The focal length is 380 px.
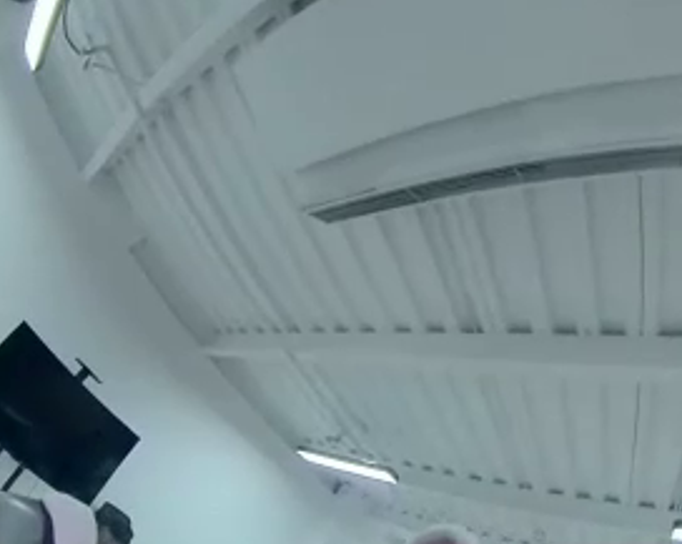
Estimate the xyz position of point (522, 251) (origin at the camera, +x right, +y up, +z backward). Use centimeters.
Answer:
(74.6, 11.0, -147.5)

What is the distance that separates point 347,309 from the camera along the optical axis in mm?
2396

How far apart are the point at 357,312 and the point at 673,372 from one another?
1.761 metres

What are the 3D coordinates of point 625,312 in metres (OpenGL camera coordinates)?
(1.177, -0.120, -1.282)

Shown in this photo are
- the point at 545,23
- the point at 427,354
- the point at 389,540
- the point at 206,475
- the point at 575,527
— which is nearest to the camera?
the point at 545,23

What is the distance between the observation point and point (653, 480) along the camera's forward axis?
1579 millimetres

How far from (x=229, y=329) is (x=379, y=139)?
2.764 m

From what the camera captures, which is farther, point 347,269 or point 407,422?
point 407,422

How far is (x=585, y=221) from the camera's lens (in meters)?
1.239

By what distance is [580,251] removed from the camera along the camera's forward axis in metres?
1.307

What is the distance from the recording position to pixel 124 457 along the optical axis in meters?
2.691

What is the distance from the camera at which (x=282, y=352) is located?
2.784 meters

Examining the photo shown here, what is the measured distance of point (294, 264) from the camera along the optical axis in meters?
2.443

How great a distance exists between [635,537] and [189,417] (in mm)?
4308

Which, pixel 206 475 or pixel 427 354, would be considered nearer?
pixel 427 354

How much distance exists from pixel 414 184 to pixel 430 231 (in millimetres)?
522

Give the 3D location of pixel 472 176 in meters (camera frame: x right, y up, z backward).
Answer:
(0.380, 0.301, -1.109)

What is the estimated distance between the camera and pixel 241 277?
114.00 inches

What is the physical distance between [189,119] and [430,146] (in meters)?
1.692

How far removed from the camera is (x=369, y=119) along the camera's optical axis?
1205mm

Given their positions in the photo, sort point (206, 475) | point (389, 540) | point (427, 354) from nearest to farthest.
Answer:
point (427, 354) → point (206, 475) → point (389, 540)

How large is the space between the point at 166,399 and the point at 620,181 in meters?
3.858

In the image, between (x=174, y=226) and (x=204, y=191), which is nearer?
(x=204, y=191)
